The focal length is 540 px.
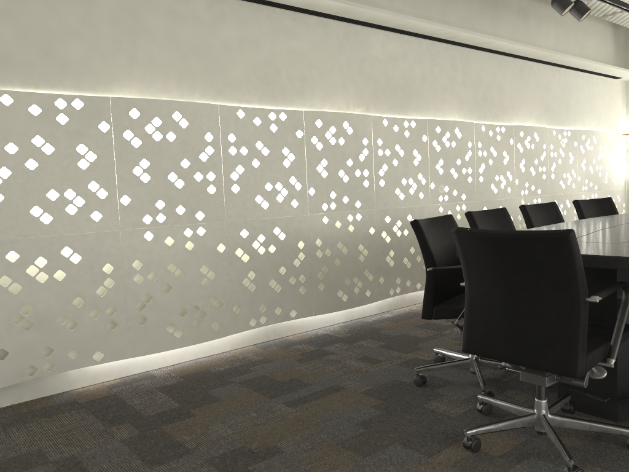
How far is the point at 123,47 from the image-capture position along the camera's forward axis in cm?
274

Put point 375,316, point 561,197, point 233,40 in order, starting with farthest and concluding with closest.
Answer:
point 561,197 > point 375,316 > point 233,40

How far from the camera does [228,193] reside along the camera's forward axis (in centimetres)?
308

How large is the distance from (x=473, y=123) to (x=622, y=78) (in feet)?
9.61

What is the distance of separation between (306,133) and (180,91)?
836mm

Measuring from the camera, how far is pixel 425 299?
2.41 m

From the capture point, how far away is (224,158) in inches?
120

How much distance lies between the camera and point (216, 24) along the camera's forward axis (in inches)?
121

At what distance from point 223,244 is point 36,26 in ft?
4.56

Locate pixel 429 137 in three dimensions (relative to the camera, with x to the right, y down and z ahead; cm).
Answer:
(88, -75, 415)

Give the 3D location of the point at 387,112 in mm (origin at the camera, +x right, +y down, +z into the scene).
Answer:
(532, -898, 3950)

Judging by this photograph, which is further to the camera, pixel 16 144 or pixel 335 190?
pixel 335 190

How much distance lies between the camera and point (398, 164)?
12.9 feet

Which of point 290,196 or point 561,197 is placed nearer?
point 290,196

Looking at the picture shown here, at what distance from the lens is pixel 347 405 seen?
2281mm

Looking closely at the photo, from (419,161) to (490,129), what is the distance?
3.28 feet

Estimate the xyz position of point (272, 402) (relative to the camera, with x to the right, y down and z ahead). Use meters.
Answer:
(-0.18, 0.72, 2.36)

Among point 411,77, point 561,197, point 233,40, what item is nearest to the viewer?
point 233,40

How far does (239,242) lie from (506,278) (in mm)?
1736

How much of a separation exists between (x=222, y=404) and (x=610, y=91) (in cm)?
587

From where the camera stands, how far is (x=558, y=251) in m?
1.59

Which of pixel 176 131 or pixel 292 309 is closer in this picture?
pixel 176 131

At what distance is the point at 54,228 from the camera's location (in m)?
2.50
